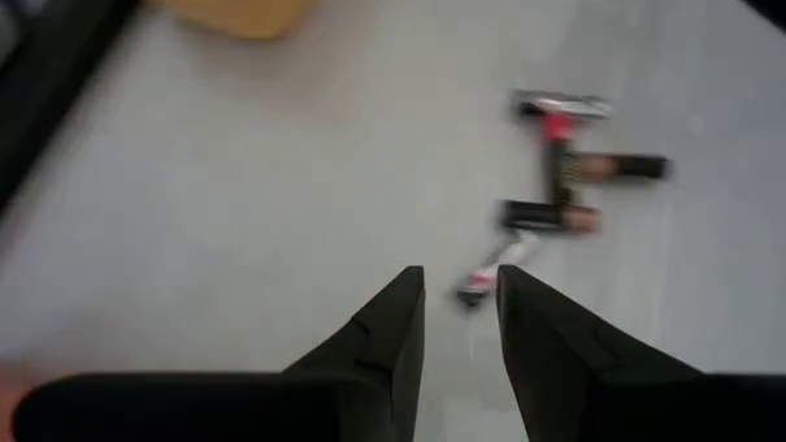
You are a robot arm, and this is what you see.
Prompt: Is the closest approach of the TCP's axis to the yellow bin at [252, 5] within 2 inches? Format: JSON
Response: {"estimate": false}

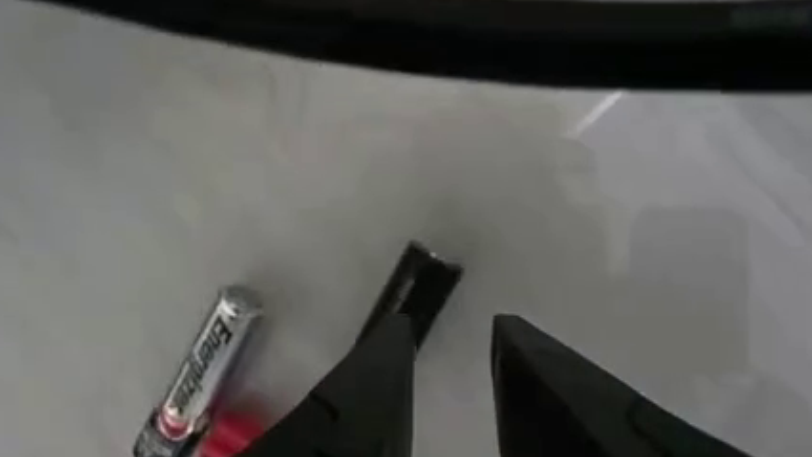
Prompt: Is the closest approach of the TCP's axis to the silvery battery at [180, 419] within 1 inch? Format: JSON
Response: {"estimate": false}

